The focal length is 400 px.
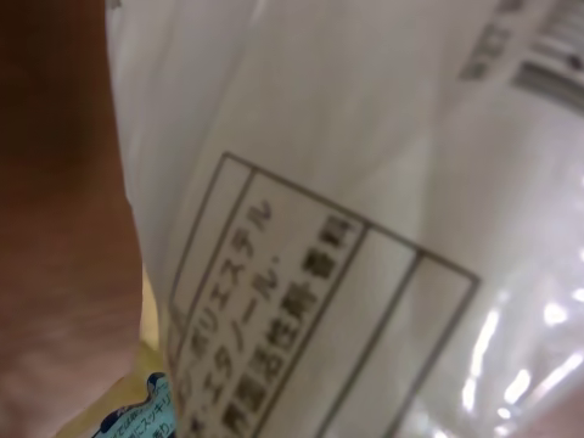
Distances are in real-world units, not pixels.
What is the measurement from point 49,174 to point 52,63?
0.06 m

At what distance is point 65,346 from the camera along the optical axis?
0.812ft

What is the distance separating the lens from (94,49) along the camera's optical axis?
20.7 cm

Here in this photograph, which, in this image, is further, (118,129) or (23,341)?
(23,341)

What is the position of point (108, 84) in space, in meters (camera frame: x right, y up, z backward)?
(-0.102, 0.075, -0.212)

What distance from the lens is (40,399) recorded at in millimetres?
256

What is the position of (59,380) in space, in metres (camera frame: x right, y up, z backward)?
(-0.157, -0.109, -0.253)

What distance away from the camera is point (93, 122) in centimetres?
21.6

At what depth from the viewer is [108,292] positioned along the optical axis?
0.24 m

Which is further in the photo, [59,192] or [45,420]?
[45,420]

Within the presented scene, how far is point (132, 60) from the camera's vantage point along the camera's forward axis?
0.20 meters

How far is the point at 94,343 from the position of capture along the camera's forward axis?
0.814ft

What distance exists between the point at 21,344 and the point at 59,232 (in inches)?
3.34

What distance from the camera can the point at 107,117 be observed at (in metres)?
0.22

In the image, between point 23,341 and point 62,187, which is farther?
point 23,341

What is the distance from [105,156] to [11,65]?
0.07 meters

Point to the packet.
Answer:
[358,183]

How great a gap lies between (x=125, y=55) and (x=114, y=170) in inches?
2.52
